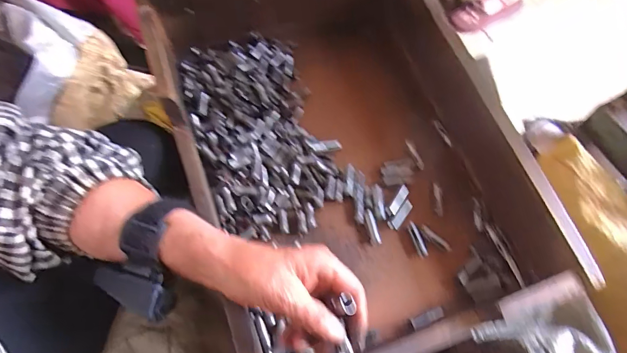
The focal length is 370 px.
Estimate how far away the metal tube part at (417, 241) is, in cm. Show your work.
Opposite edges: (410, 221), (425, 257)
True size: about 4.4 cm
Size in pixels = sqrt((425 - 410)^2 + (257 - 221)^2) = 39 px
Depth = focal length * true size / size in pixels = 370 * 4.4 / 39 = 41.7 cm
